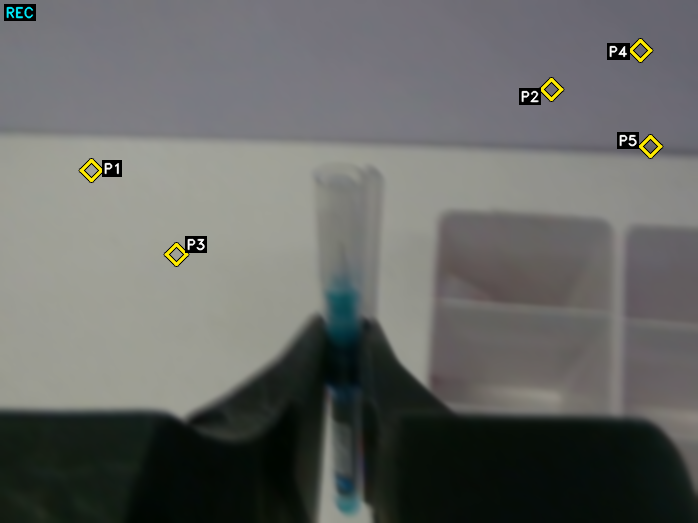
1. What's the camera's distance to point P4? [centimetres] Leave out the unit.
38
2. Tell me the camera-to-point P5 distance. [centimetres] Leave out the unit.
45
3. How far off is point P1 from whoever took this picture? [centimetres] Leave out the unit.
53
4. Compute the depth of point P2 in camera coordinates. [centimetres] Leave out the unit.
42
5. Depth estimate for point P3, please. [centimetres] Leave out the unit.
45
